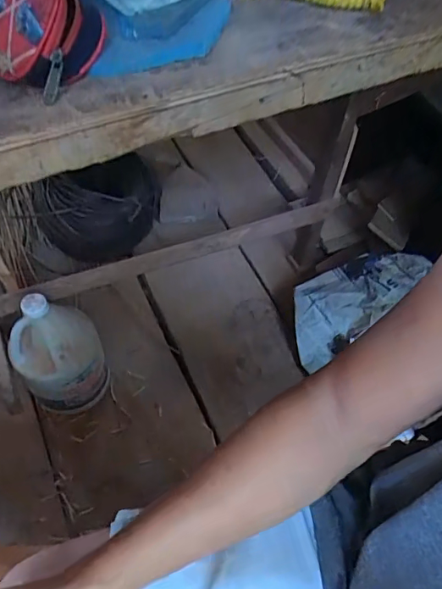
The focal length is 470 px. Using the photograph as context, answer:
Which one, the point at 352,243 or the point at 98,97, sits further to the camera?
the point at 352,243

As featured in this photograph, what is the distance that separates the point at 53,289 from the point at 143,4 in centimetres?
53.0

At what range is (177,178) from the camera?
3.889ft

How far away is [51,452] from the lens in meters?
0.882

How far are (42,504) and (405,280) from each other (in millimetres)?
838

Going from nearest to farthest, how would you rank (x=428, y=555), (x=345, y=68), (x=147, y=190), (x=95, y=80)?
1. (x=428, y=555)
2. (x=95, y=80)
3. (x=345, y=68)
4. (x=147, y=190)

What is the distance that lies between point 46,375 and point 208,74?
590mm

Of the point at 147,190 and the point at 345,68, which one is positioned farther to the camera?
the point at 147,190

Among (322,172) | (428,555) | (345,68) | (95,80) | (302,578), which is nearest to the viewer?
(428,555)

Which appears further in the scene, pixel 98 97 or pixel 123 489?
pixel 123 489

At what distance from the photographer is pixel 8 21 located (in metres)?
0.367

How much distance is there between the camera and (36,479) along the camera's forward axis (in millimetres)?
851

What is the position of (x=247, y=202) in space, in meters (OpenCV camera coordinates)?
(0.075, -0.258, 1.331)

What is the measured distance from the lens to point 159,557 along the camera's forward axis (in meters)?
0.325

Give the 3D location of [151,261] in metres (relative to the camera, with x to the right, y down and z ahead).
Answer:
(-0.130, -0.062, 0.890)

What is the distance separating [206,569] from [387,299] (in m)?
0.765

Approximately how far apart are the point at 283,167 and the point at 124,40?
1.001 m

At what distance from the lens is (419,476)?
1.047 feet

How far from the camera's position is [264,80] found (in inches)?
17.43

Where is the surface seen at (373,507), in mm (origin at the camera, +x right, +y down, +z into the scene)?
(123, 172, 375)

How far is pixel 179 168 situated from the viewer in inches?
46.26

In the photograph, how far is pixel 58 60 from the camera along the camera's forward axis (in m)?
0.375

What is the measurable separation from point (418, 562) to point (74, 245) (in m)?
0.960
